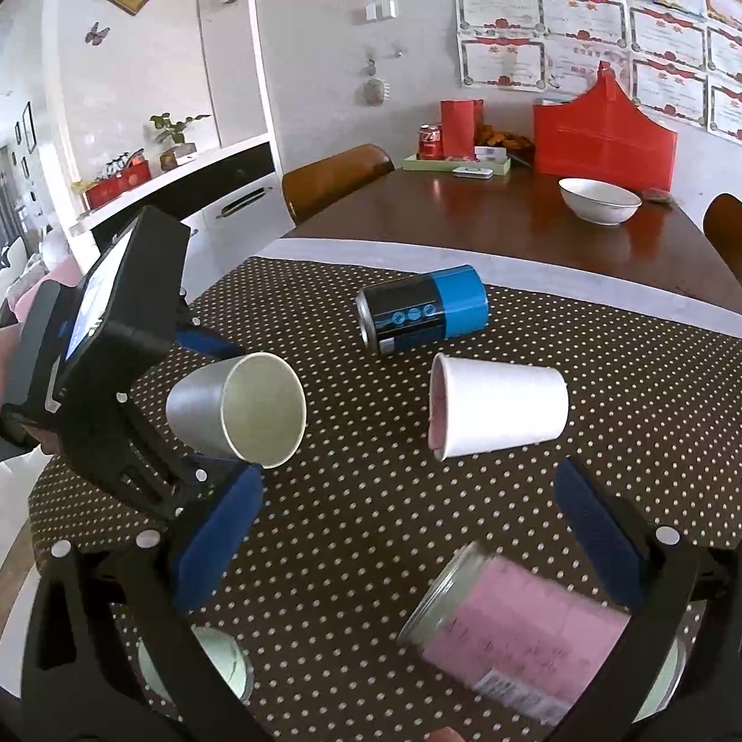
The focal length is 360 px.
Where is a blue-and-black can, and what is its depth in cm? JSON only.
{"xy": [420, 309], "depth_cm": 31.2}
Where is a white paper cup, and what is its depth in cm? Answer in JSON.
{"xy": [485, 406], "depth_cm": 21.8}
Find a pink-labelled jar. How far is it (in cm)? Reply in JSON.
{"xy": [520, 638], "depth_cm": 11.3}
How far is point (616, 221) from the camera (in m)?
0.564
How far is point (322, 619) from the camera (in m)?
0.178
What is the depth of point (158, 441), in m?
0.158
